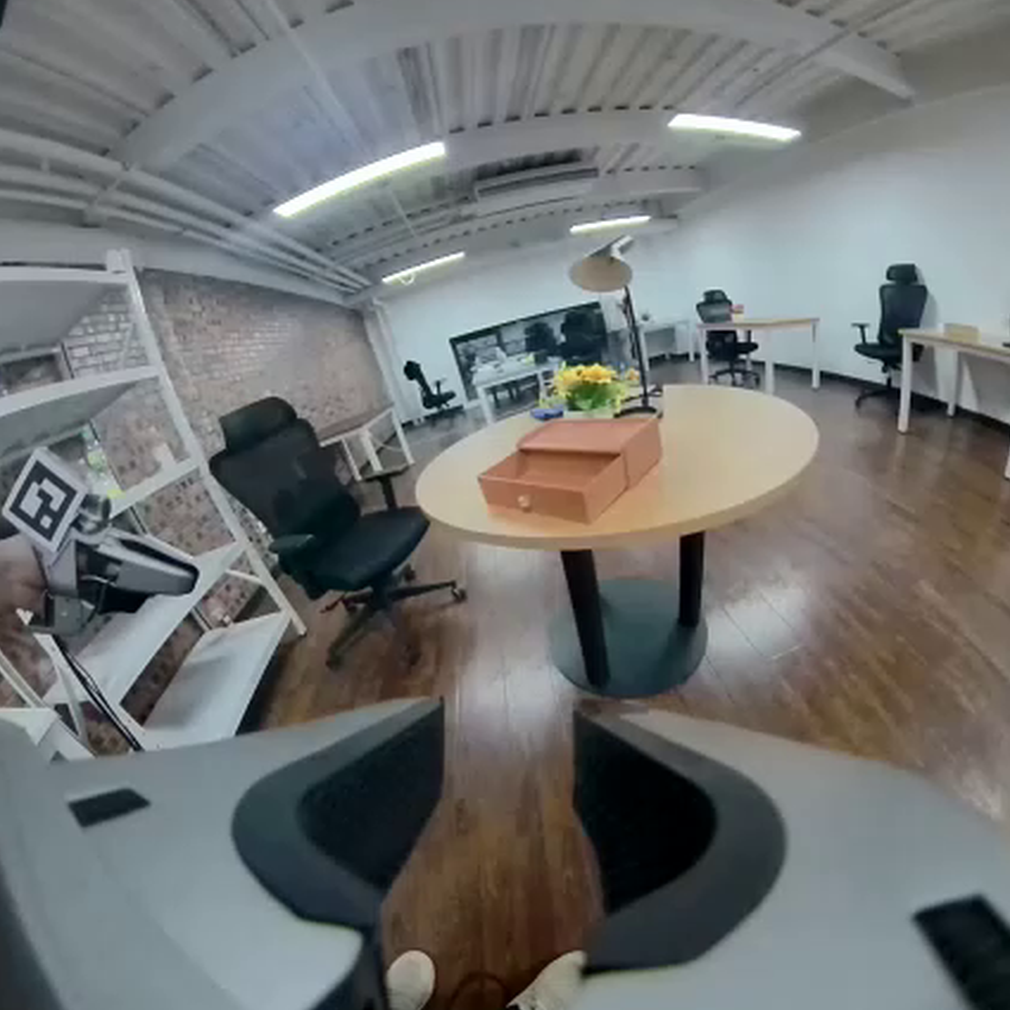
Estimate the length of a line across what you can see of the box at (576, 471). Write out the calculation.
Physical size ≈ 30.9 cm
Opposite edges: (480, 476), (656, 467)
Size in pixels = √((656 − 480)² + (476 − 467)²) = 176 px
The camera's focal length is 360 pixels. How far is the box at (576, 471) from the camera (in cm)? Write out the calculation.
Distance = focal length × physical size ÷ size in pixels = 360 × 30.9 ÷ 176 = 63.2 cm
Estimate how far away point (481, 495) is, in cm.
68.0
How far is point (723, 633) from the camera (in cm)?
105.5
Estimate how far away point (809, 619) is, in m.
0.972
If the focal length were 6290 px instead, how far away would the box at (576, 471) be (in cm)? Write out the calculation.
Distance = focal length × physical size ÷ size in pixels = 6290 × 30.9 ÷ 176 = 1104.3 cm
